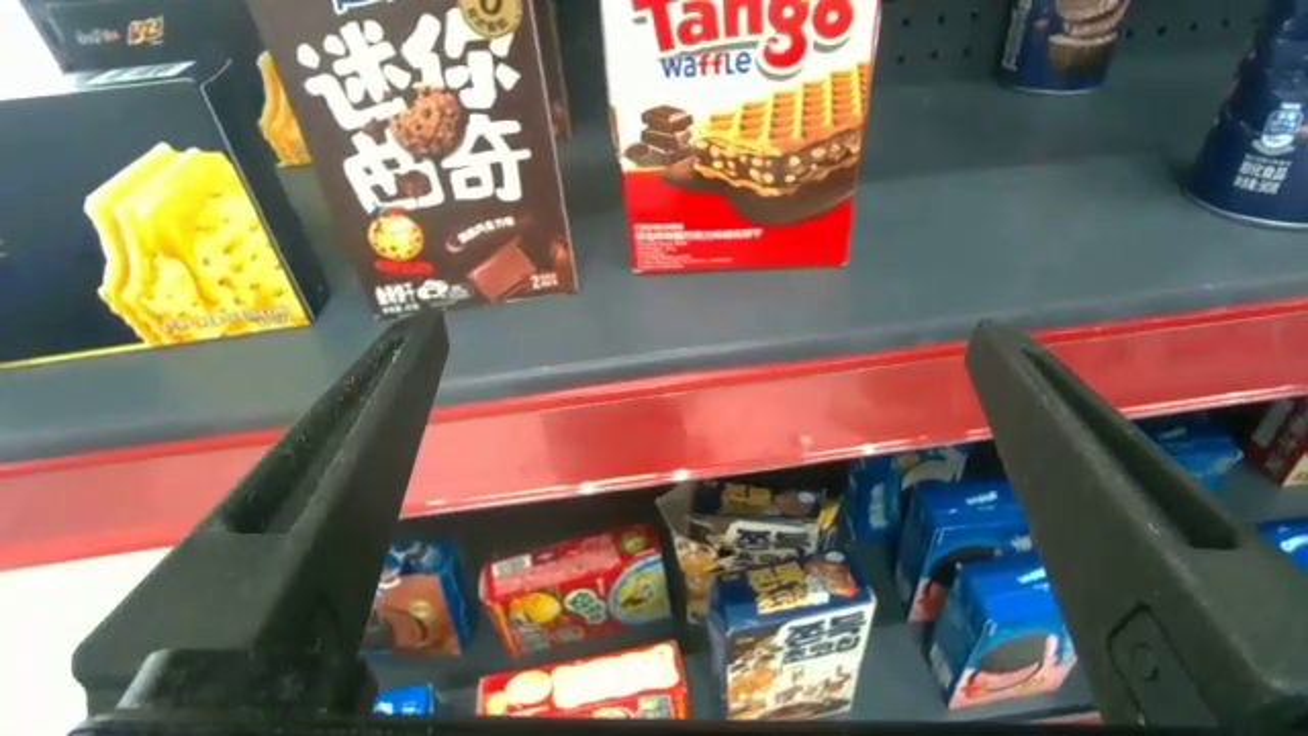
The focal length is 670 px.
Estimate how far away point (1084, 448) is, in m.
0.089
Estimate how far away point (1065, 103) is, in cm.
44.3
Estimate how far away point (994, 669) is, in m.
0.519
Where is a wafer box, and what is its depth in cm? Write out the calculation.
Pixel: (746, 123)
Endpoints: (614, 136), (863, 136)
Size in pixels = 863 - 614 = 249 px
Real size: about 9.8 cm
Depth = focal length * real size / size in pixels = 670 * 9.8 / 249 = 26.4 cm
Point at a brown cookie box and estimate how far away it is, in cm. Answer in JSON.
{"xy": [419, 144], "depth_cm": 24.6}
